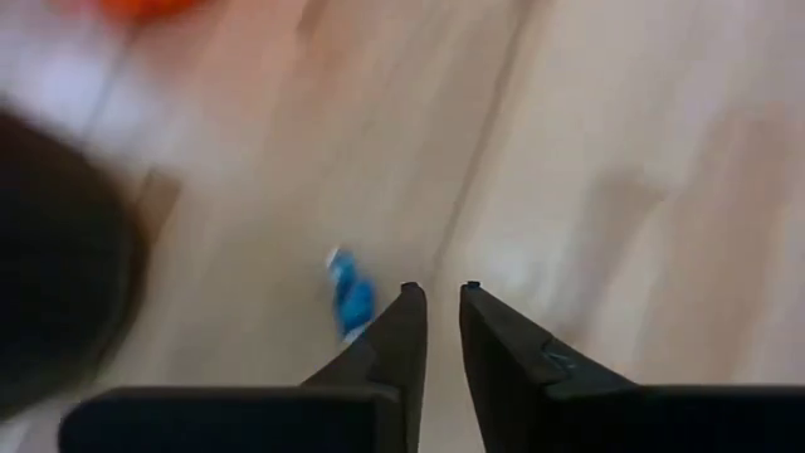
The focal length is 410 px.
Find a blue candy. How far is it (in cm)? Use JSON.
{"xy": [355, 300], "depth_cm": 18.5}
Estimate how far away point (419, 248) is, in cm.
20.0
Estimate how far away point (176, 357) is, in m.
0.204
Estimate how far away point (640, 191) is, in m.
0.193
